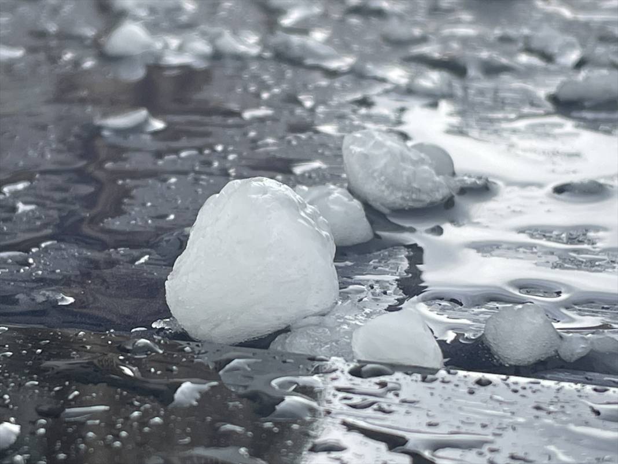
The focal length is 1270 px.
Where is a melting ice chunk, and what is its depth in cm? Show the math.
Location: (252, 264)
Opposite edges: (178, 321), (317, 212)
Apparent size = sqrt((317 - 178)**2 + (321 - 212)**2) = 177 px
True size ~ 2.1 cm
Distance = focal length * true size / apparent size = 1270 * 2.1 / 177 = 15.1 cm
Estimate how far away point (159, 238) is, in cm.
17.8
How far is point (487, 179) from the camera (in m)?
0.200
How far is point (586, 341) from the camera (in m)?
0.149
